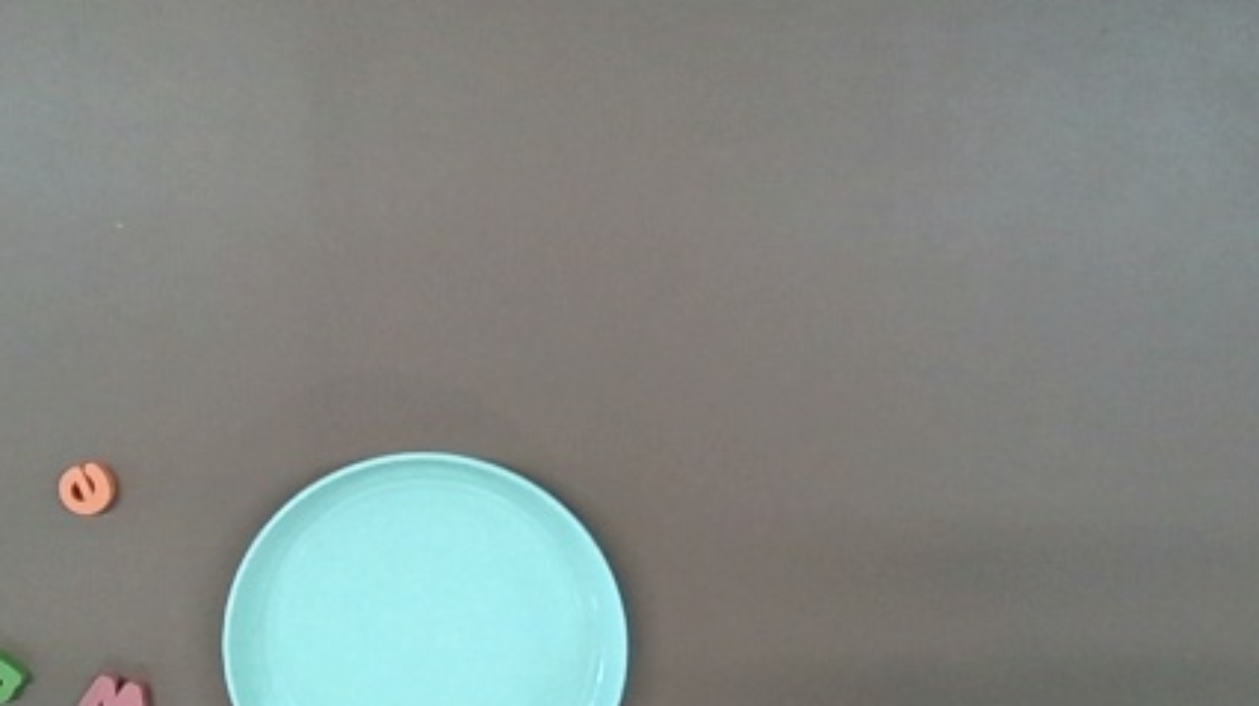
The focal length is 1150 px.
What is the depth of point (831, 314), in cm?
56.0
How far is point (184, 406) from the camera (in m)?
0.569
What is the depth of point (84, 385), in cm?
56.8
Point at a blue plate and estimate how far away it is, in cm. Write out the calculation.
Position in the image: (427, 621)
Endpoints: (226, 646), (625, 646)
Span in the image = 625 − 226 = 399 px
Physical span ≈ 19.8 cm
Distance = focal length × physical span ÷ span in the image = 1150 × 19.8 ÷ 399 = 57.1 cm
